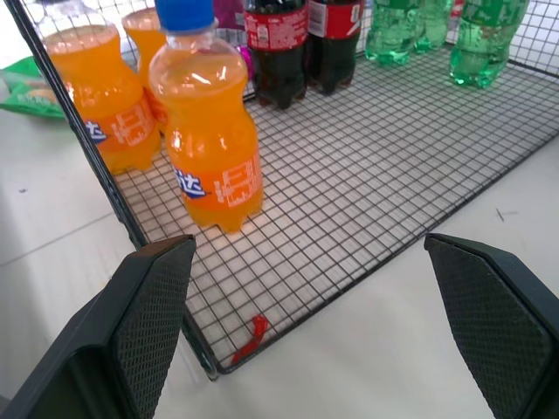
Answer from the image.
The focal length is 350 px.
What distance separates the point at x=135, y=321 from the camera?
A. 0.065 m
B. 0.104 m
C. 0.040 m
A.
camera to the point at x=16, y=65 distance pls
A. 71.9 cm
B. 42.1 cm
B.
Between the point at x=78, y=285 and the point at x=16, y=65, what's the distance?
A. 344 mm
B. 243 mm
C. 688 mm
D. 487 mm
A.
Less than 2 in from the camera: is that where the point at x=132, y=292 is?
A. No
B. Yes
A.
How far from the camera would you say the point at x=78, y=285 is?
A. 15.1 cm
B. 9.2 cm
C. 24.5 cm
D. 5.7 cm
C.
